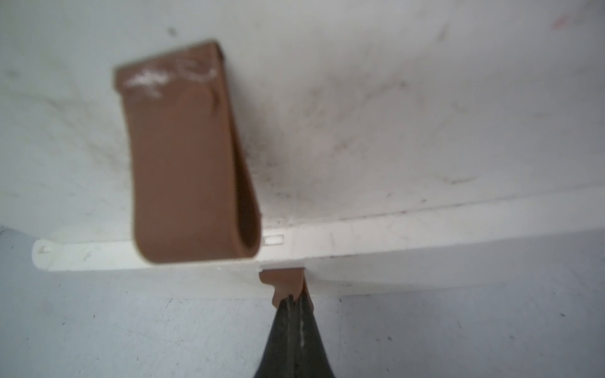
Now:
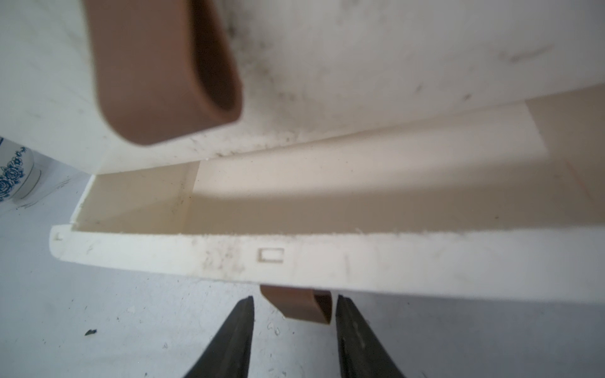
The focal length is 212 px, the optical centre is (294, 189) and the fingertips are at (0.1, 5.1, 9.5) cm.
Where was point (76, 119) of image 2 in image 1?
[62, 200]
